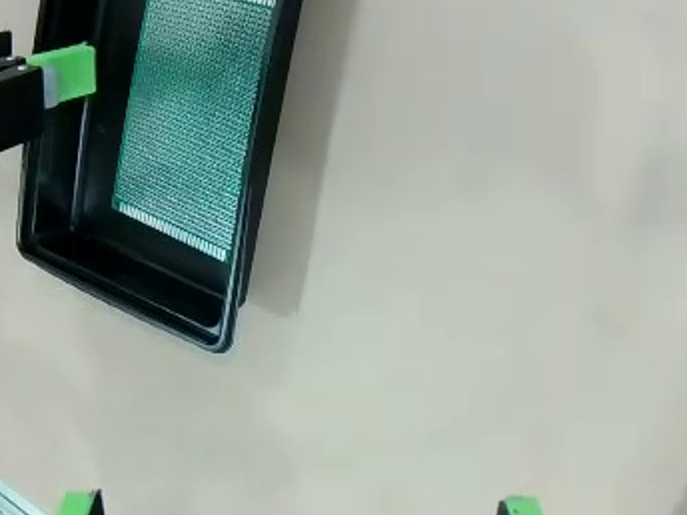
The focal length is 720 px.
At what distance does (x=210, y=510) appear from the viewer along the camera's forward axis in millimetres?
359

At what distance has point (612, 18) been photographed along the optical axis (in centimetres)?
22.3

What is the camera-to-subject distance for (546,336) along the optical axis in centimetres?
25.6

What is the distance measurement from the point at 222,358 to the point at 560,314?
162 millimetres

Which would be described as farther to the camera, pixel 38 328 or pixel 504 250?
pixel 38 328

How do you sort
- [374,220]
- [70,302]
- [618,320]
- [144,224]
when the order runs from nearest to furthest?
[618,320] → [374,220] → [144,224] → [70,302]

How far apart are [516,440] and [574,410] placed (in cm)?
2.7

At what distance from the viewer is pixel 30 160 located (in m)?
0.327

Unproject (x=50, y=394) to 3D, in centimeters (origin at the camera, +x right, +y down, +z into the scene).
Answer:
(-18.0, 8.3, 40.8)

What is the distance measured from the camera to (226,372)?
0.333m

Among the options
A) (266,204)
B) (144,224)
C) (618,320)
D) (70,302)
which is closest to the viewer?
(618,320)

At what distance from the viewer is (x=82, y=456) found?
40.5 cm

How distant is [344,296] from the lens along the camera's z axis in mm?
294

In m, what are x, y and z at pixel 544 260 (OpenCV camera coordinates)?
(0.073, 0.000, 0.252)

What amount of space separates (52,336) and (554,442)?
287 mm

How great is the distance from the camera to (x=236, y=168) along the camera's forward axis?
30.6 centimetres

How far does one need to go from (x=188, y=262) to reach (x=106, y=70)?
105 millimetres

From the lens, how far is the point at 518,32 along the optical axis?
24.0cm

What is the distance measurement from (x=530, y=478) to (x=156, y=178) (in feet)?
0.703

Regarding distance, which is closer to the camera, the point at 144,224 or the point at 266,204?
the point at 266,204

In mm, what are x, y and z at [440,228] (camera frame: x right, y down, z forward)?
(37, -11, 269)

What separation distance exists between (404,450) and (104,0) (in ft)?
0.834

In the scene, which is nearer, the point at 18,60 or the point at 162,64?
the point at 18,60
